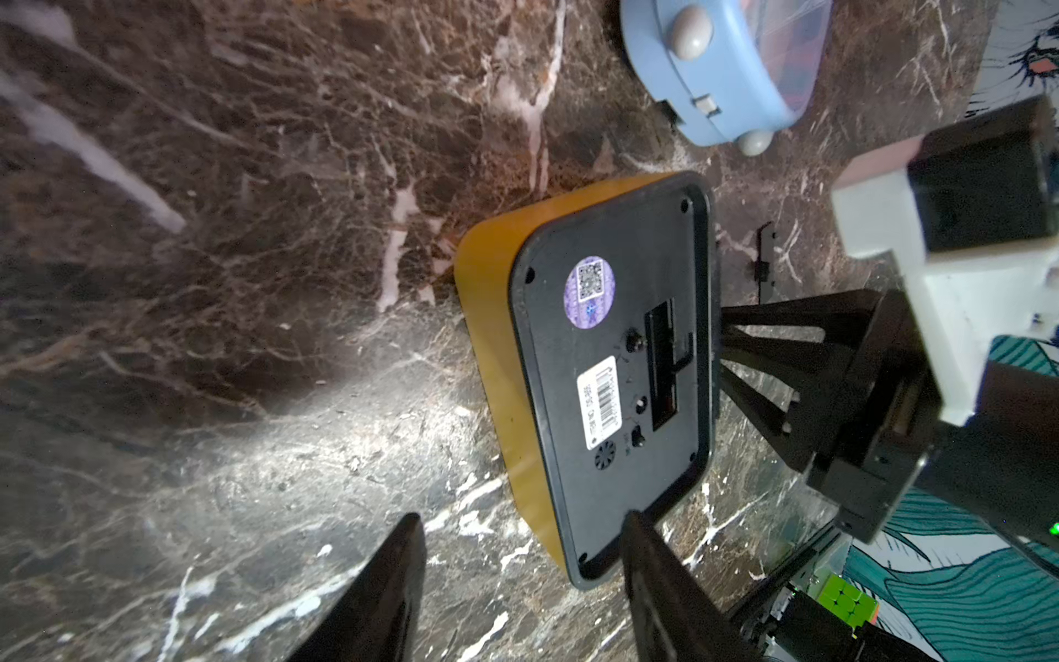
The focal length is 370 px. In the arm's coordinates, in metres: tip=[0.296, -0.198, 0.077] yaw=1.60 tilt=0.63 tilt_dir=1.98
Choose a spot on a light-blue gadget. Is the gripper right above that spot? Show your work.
Light-blue gadget: pixel (722, 74)
Spot straight below the gripper: (429, 425)
Gap right in the image ≈ 0.098 m
Gap up in the image ≈ 0.119 m
Image right, in the arm's axes = (cos(yaw), sin(yaw)) = (cos(1.60), sin(1.60)) = (-0.029, 1.000)
Image up, in the arm's axes = (-sin(yaw), cos(yaw)) = (-1.000, -0.029)
Move = gap right × image right + gap up × image up = 0.098 × (-0.029, 1.000) + 0.119 × (-1.000, -0.029) = (-0.122, 0.095) m
Goal = tip + move = (0.296, -0.198) + (-0.122, 0.095) = (0.174, -0.103) m
Length of the move = √((-0.122)² + 0.095²) = 0.155 m
Lined up (within 0.02 m)? 0.155 ≥ 0.02, so no
